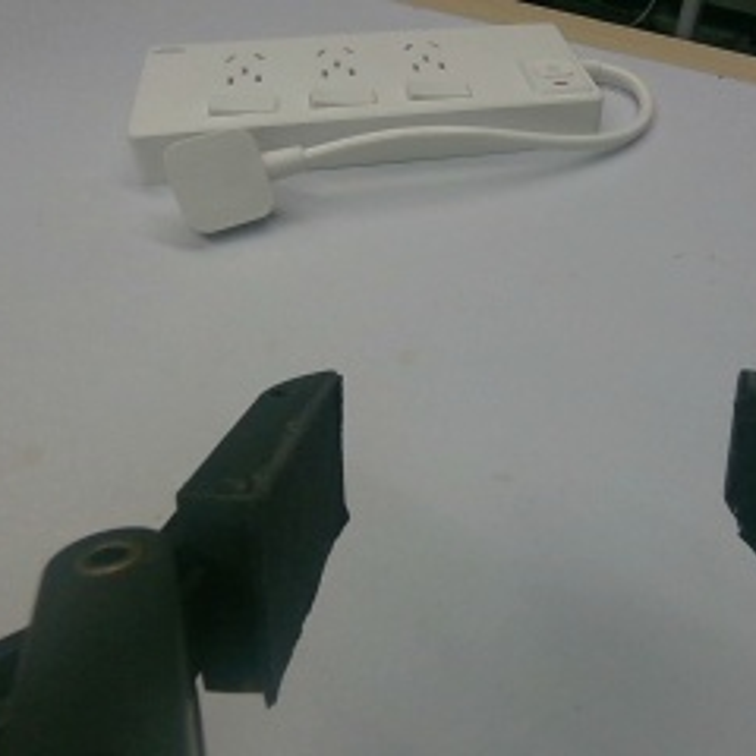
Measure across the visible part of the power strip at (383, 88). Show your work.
Real size ~ 20.9 cm
Edges: (134, 116), (582, 67)
Size in pixels = sqrt((582 - 134)**2 + (116 - 67)**2) = 451 px
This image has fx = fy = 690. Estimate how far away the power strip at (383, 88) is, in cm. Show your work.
Depth = focal length * real size / size in pixels = 690 * 20.9 / 451 = 32.0 cm
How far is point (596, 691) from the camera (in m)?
0.169
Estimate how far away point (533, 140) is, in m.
0.307
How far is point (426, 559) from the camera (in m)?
0.191
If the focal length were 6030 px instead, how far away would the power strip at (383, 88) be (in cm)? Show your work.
Depth = focal length * real size / size in pixels = 6030 * 20.9 / 451 = 279.4 cm
